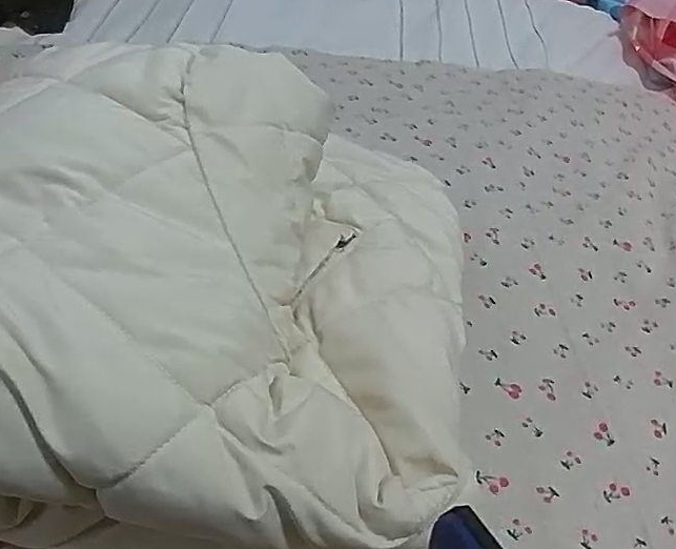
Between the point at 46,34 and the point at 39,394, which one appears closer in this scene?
the point at 39,394

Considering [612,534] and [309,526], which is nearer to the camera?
[309,526]

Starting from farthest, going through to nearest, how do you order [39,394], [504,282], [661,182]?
[661,182], [504,282], [39,394]

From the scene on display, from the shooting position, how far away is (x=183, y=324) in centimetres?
22.6

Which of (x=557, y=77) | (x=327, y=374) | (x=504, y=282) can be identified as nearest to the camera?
(x=327, y=374)

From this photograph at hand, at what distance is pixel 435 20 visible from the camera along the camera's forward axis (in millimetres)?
867

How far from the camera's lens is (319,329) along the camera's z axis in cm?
28.6

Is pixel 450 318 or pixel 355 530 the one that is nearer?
pixel 355 530

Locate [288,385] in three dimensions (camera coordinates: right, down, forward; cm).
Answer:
(-1.8, 4.0, 23.6)

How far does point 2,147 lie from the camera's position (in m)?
0.270

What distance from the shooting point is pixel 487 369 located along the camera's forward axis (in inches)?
15.52

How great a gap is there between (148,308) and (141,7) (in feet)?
2.421

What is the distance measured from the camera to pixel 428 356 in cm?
27.3

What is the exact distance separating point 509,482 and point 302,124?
212 mm

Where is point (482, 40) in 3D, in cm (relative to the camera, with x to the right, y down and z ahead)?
(21.3, -32.0, 85.2)

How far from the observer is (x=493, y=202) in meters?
0.551

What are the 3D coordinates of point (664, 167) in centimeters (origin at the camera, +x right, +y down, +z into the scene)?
(37.9, -12.4, 66.7)

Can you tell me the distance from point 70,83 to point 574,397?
0.345 metres

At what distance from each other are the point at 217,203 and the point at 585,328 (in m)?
0.292

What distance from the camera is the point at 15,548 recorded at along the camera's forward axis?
23.4 cm

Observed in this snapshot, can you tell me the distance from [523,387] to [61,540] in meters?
0.277

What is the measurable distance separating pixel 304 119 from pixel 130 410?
0.621 ft

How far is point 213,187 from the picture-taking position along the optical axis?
28.2cm
